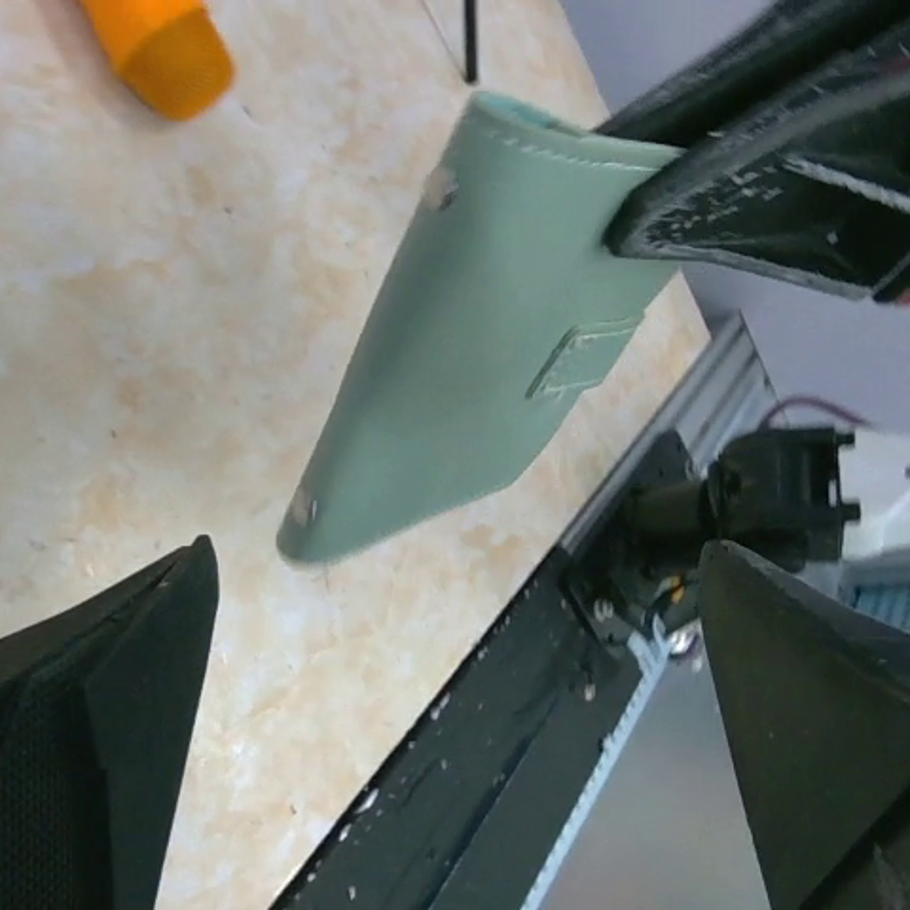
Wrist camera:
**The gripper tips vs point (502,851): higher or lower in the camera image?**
Higher

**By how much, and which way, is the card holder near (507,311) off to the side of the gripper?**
Right: 0.9 centimetres

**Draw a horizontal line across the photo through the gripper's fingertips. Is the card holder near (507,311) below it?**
Nope

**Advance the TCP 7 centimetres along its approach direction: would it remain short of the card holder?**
Nope

